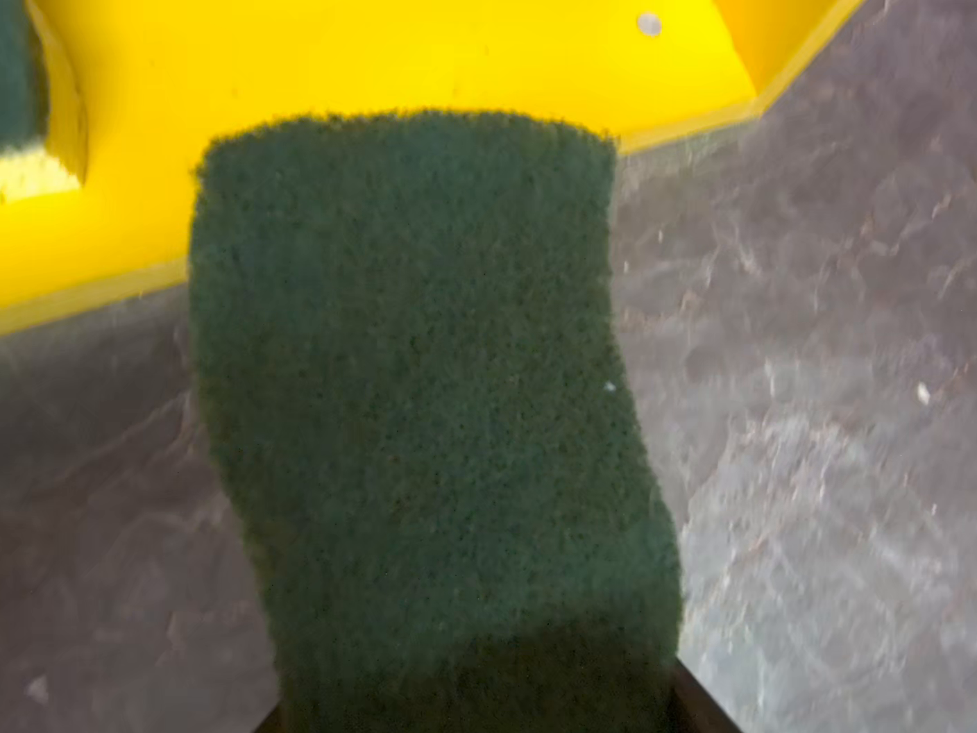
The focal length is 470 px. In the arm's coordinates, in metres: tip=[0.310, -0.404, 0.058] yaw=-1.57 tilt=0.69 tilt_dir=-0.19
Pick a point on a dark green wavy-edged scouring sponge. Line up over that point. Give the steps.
Dark green wavy-edged scouring sponge: pixel (408, 218)
Going straight down, the gripper lands at: (470, 628)
Error right in the image: about -0.019 m
Error up in the image: about 0.071 m
Image right, in the arm's axes = (cos(yaw), sin(yaw)) = (cos(-1.57), sin(-1.57)) = (0.001, -1.000)
Image up, in the arm's axes = (-sin(yaw), cos(yaw)) = (1.000, 0.001)
Move = error right * image right + error up * image up = -0.019 * (0.001, -1.000) + 0.071 * (1.000, 0.001) = (0.071, 0.019) m
Goal = tip + move = (0.310, -0.404) + (0.071, 0.019) = (0.381, -0.385) m
Length of the move = sqrt(0.071^2 + 0.019^2) = 0.073 m
Lined up before the move (within 0.02 m)? 0.073 >= 0.02, so no
